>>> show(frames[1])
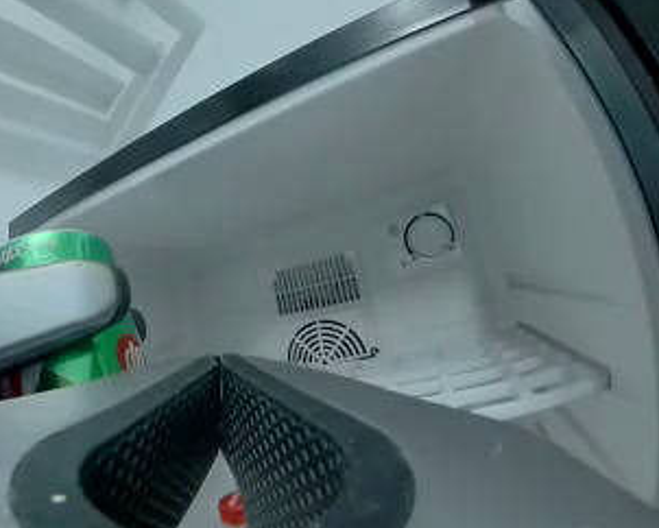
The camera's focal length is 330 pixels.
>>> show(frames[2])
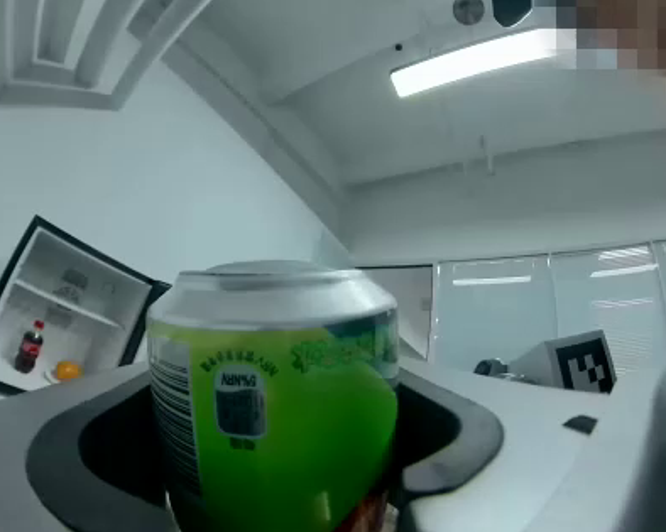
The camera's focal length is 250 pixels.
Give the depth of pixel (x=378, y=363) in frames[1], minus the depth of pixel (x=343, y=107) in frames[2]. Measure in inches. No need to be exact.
-73
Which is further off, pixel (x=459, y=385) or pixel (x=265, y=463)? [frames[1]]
pixel (x=459, y=385)
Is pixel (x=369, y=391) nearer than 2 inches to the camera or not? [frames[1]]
nope
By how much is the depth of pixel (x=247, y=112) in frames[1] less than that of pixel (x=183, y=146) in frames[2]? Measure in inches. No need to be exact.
42
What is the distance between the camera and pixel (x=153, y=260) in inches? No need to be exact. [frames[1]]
13
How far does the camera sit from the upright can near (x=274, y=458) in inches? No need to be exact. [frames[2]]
2
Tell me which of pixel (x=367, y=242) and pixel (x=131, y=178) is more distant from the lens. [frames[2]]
pixel (x=367, y=242)
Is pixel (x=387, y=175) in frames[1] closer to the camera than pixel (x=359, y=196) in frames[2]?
yep
